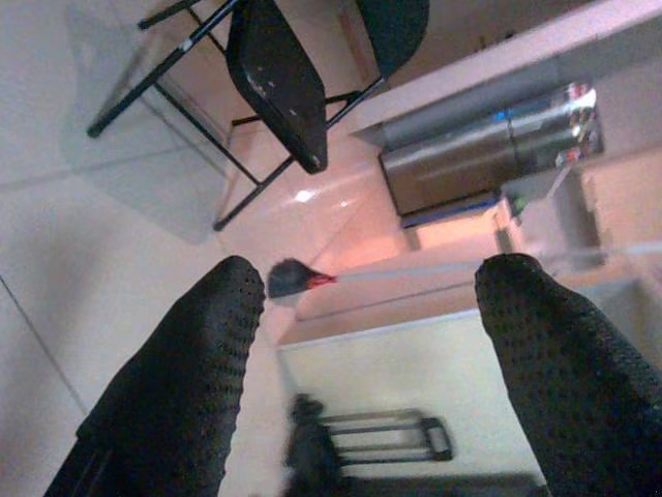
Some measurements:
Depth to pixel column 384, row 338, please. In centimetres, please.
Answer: 111.3 centimetres
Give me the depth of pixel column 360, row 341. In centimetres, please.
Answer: 113.5 centimetres
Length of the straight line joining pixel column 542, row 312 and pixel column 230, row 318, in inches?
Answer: 2.3 inches
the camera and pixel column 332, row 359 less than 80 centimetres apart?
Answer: no
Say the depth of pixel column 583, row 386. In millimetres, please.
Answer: 63 millimetres
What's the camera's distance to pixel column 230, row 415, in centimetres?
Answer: 8.3 centimetres
